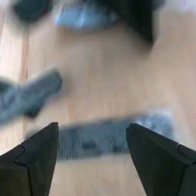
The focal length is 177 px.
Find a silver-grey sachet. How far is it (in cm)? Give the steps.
Pixel: (101, 136)
Opposite edges: (111, 118), (117, 153)
Size in the image = √((117 − 111)² + (153 − 118)²) = 36 px
True size ≈ 3.0 cm
Distance from the camera = focal length × true size ÷ size in the image = 177 × 3.0 ÷ 36 = 14.8 cm
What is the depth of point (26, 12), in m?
0.137
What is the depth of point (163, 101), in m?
0.148
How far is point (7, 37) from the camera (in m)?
0.273
